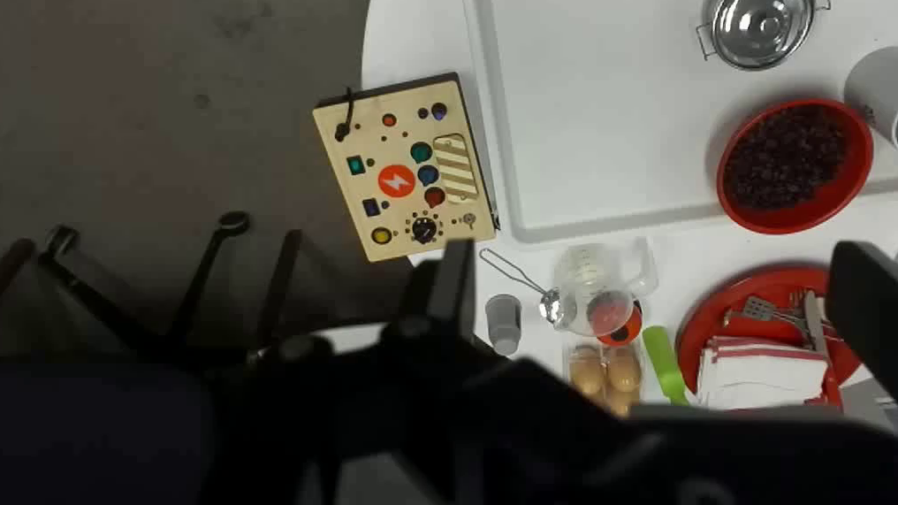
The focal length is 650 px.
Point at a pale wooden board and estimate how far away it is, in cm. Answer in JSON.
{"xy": [375, 156], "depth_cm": 70.8}
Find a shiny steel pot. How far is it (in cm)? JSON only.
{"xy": [760, 20], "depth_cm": 61.8}
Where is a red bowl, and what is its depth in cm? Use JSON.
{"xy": [848, 182], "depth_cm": 69.9}
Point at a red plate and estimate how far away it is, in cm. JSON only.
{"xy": [710, 313], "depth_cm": 82.3}
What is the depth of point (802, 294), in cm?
83.4
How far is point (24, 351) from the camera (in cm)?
189.8
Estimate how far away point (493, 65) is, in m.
0.666
